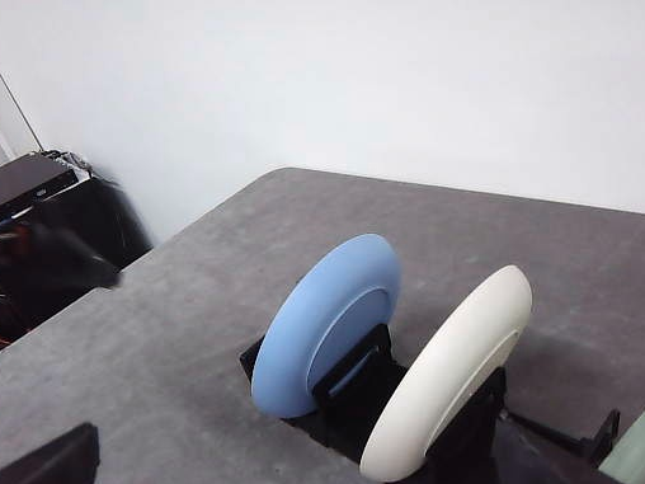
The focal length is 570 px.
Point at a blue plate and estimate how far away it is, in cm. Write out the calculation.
Location: (345, 295)
Edges: (257, 404), (390, 246)
Apparent size = sqrt((390 - 257)^2 + (404 - 246)^2) = 207 px
Actual size: about 18.7 cm
Depth = focal length * actual size / apparent size = 570 * 18.7 / 207 = 51.5 cm
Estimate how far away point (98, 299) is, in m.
0.936
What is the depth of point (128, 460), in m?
0.626
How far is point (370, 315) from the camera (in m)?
0.536
